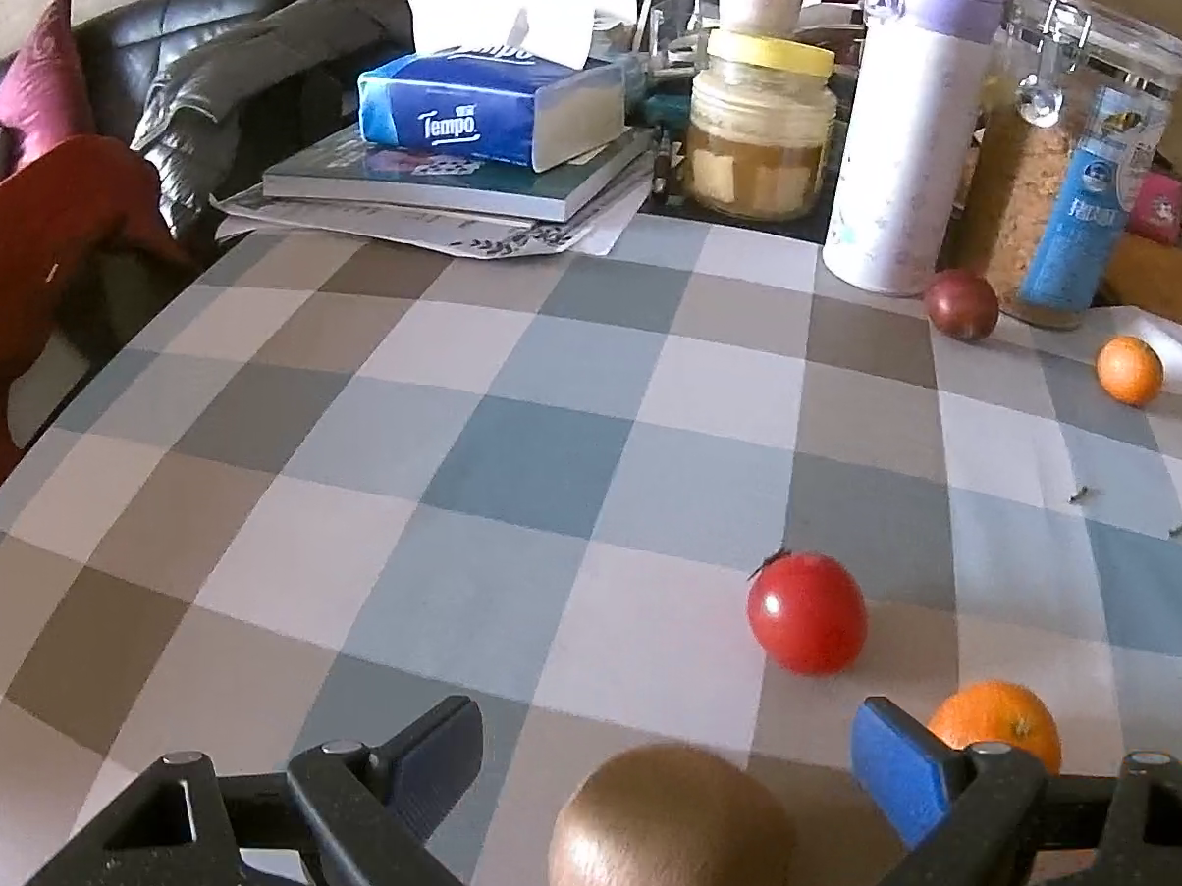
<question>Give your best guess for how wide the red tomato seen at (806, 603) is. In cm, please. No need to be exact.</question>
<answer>about 4 cm</answer>
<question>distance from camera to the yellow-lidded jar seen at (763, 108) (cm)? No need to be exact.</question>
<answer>about 37 cm</answer>
